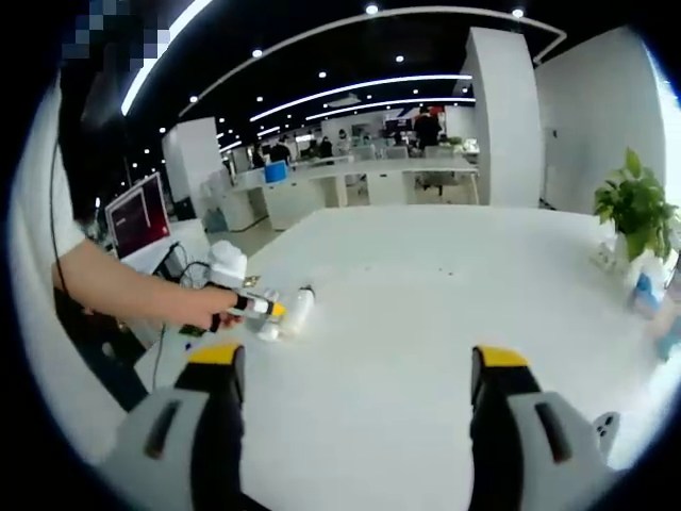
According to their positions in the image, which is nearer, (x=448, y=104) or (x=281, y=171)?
(x=281, y=171)

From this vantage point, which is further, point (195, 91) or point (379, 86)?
point (379, 86)

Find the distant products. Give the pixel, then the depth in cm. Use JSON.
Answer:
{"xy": [298, 311], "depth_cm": 44.8}

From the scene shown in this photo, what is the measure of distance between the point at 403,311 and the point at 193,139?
17.087 ft

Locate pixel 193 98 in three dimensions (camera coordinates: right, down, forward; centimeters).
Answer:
(-293.8, -273.7, 250.6)

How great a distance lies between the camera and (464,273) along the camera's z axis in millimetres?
522

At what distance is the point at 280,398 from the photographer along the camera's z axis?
293 mm

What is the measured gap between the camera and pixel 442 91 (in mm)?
4590

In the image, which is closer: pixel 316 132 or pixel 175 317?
pixel 175 317

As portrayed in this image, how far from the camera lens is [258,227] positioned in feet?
12.009

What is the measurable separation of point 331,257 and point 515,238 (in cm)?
63.4

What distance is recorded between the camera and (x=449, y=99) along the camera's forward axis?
464.9cm

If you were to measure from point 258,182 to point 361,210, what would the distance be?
2.806 m

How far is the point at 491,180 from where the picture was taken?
2.115 m

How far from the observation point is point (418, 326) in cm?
40.3

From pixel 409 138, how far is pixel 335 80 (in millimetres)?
2179

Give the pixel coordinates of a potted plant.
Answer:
(636, 208)

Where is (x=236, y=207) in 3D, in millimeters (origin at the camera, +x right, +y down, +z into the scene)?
(-2088, -748, 3491)

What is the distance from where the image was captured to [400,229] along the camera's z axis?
2.696 feet
